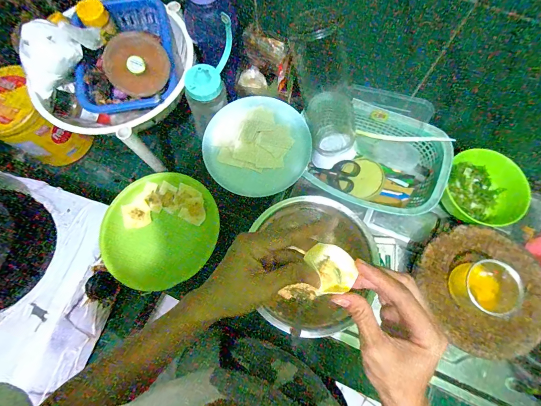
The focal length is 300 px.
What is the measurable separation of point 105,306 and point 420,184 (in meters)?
0.652

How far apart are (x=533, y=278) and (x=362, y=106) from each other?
41.5 cm

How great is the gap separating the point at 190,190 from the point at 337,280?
351 millimetres

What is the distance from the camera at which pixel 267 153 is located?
1.682ft

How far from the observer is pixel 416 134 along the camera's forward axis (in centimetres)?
57.7

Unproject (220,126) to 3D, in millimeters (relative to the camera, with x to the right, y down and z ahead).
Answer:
(-84, -130, 505)

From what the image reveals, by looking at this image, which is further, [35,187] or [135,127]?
[35,187]

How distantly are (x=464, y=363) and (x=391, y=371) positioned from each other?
0.378 m

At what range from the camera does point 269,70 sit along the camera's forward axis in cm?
55.4

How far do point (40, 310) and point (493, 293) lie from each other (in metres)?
0.787

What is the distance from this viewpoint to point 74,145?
68.8 cm

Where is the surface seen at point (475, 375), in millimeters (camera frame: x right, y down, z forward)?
(355, 298, 519)

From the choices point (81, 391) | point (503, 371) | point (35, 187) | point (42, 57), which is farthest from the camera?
point (35, 187)

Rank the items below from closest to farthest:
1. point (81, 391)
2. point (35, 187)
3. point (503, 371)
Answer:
1. point (81, 391)
2. point (503, 371)
3. point (35, 187)

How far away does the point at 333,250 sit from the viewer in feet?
0.938

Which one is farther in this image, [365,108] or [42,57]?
[365,108]

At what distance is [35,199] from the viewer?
0.586m

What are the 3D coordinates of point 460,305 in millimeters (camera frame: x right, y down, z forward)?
(326, 176, 512)

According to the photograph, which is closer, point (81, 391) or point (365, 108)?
point (81, 391)

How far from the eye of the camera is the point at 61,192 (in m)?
0.590

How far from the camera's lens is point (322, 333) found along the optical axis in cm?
43.8

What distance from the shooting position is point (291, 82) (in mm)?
527

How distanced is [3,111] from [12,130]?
0.049m
